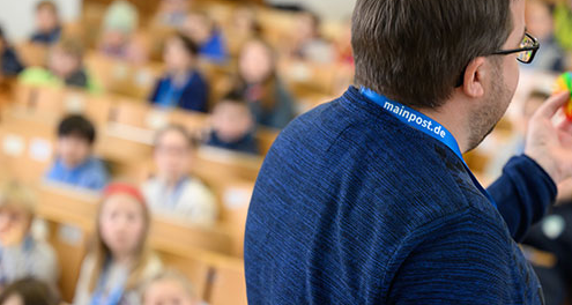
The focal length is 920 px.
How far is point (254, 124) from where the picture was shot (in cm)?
500

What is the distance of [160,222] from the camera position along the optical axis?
3.53 metres

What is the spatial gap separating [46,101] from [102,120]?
1.84 ft

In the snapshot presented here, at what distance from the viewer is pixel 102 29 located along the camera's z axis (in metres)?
7.76

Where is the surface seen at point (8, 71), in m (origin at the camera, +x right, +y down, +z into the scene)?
(-1.89, -0.56, 6.37)

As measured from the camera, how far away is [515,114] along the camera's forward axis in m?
4.98

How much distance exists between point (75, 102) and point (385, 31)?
465cm

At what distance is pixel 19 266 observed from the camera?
10.7 ft

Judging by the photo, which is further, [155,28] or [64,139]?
[155,28]

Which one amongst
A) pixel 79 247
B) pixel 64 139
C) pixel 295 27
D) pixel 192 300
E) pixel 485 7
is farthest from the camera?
pixel 295 27

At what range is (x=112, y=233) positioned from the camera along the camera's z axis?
3.10 meters

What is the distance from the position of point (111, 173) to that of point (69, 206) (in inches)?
23.1

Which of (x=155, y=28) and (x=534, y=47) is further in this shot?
(x=155, y=28)

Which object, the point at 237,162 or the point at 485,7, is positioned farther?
the point at 237,162

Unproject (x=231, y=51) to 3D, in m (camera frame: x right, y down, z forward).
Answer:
(-0.43, -0.80, 7.29)

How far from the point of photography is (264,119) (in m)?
5.31

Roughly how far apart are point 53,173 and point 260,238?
10.7 ft

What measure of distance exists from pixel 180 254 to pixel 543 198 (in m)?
1.94

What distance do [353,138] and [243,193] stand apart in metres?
2.77

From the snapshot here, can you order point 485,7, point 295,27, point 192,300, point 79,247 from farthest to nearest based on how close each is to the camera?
point 295,27, point 79,247, point 192,300, point 485,7

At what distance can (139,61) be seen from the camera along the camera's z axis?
669 centimetres

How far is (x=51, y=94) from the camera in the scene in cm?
548

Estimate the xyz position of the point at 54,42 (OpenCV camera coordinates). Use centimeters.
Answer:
(-178, -85, 719)
